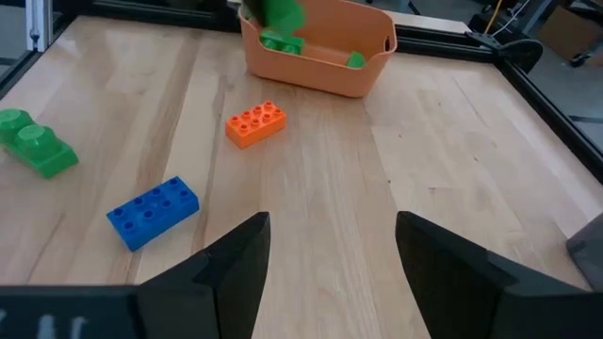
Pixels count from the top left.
A robot computes the horizontal offset from the orange block at (258, 122) to the blue block at (145, 217) in image pixels, with x increasing rightward. Is that offset negative or positive? Return JSON.
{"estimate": "negative"}
After a quarter turn to the left, which edge would the green block at (30, 141) be closer to, the top or bottom? Return JSON.
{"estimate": "bottom"}
After turning the printed photo 180 degrees, which side of the orange block at (258, 122) is the green block at (30, 141) on, right or left? Return JSON.
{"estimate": "right"}
Suppose the photo is turned upside down. Does the blue block at (145, 217) end up nearer the top than the orange block at (258, 122)? Return JSON.
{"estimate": "yes"}
